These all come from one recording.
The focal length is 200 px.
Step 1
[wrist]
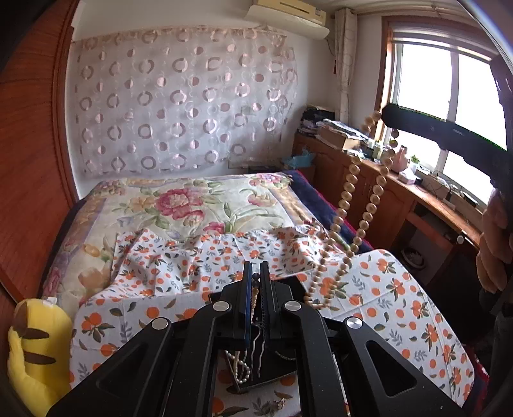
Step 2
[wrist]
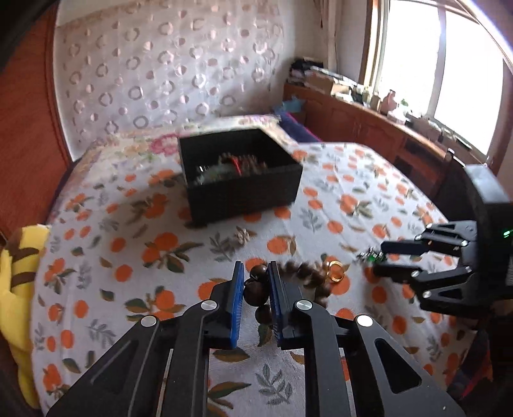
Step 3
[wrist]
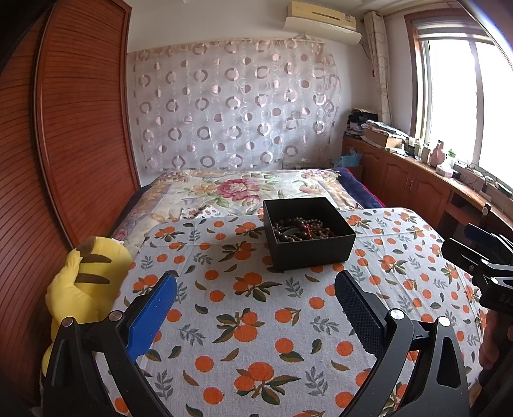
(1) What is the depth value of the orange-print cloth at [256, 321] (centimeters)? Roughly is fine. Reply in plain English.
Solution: Roughly 22 cm.
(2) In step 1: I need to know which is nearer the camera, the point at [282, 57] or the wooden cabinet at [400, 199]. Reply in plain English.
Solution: It's the wooden cabinet at [400, 199].
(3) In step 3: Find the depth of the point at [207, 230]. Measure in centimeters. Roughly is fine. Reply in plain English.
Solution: The depth is 39 cm.
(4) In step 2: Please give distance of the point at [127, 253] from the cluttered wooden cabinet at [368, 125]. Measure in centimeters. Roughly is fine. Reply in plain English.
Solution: roughly 157 cm
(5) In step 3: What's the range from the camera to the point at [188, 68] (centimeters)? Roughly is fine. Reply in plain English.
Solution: I'd estimate 151 cm.
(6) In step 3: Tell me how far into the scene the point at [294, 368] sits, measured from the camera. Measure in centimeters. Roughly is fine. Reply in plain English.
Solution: It's 17 cm away.
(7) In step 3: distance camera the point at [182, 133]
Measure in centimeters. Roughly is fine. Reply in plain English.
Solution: Estimated at 187 cm.
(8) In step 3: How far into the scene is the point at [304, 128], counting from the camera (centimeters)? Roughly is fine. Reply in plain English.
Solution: Somewhere near 199 cm.
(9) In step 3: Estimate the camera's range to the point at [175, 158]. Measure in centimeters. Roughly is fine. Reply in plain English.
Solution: Depth: 200 cm.
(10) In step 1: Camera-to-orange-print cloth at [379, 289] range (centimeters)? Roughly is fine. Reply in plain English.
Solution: The camera is 32 cm from the orange-print cloth at [379, 289].
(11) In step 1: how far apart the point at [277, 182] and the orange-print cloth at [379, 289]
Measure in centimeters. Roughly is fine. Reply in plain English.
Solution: Close to 110 cm.
